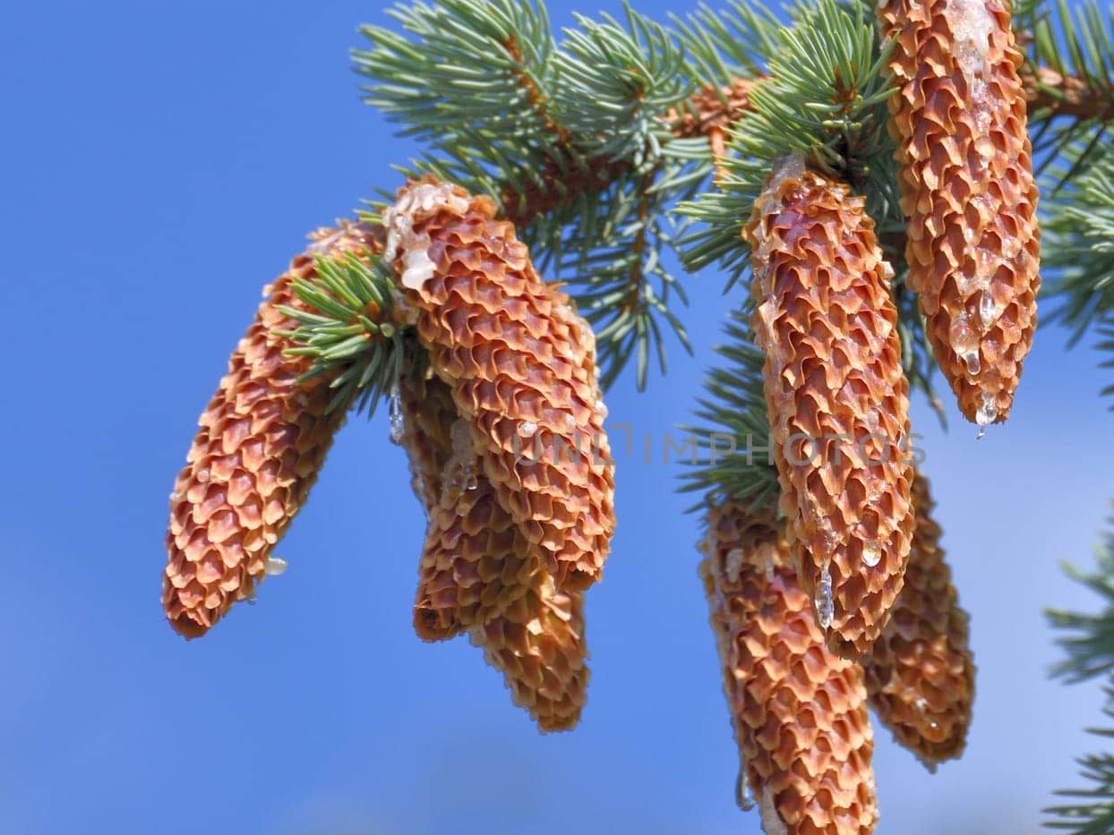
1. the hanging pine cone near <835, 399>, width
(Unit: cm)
2.9
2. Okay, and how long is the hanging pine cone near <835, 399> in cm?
10.2
